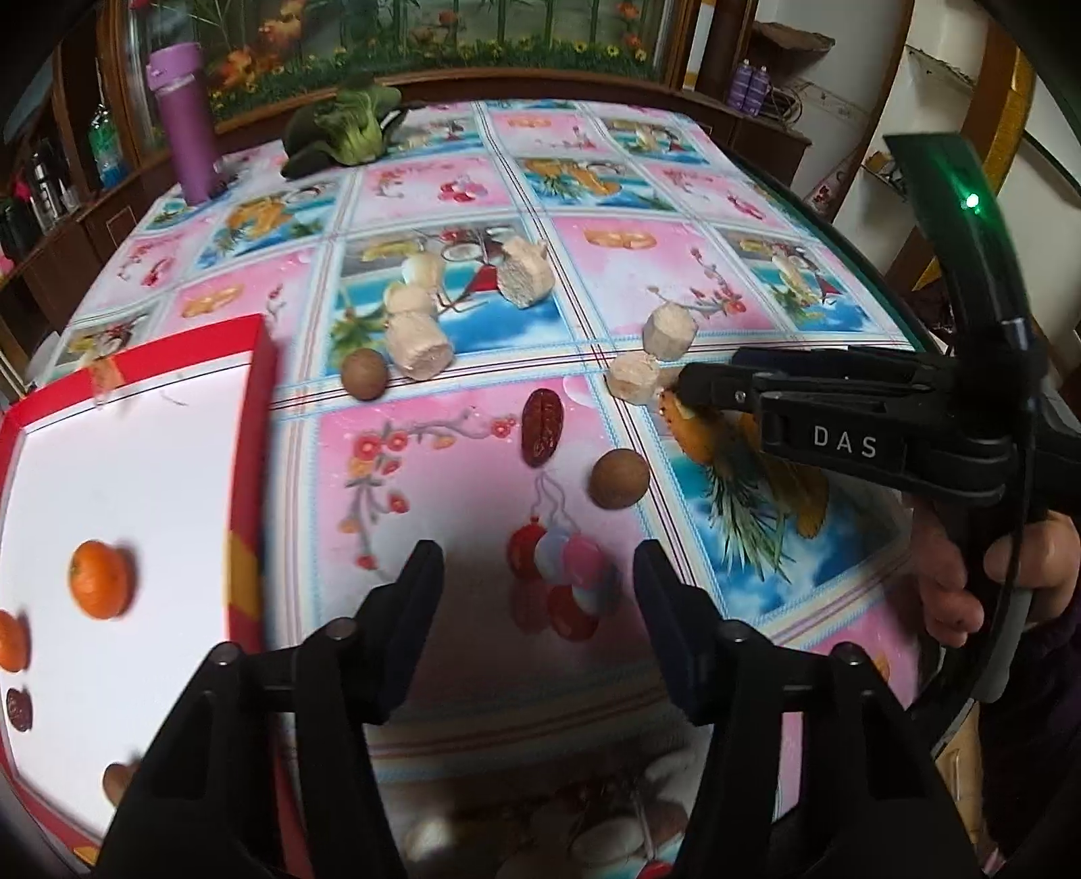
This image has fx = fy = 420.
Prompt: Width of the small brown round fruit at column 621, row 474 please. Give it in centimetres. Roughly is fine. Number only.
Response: 2

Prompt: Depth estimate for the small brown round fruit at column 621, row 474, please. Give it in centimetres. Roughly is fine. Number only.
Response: 14

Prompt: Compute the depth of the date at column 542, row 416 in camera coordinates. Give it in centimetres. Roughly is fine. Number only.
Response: 16

